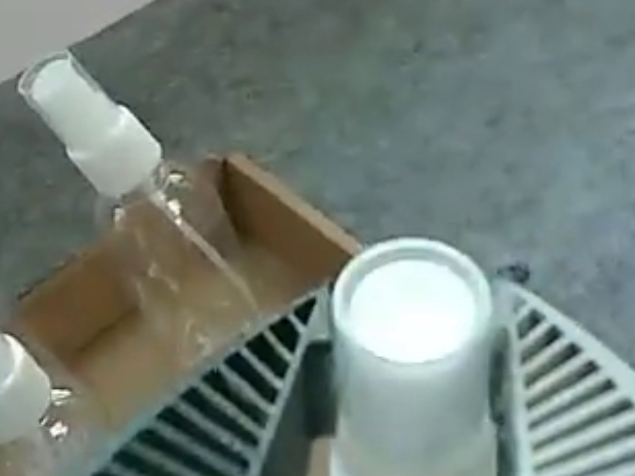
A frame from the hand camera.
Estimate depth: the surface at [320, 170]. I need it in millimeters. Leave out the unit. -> 415
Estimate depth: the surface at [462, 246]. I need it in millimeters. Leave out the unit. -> 375
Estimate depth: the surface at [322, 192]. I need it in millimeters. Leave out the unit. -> 406
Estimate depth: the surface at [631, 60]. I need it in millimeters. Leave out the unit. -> 424
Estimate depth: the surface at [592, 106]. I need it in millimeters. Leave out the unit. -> 410
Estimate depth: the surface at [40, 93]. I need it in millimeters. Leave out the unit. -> 257
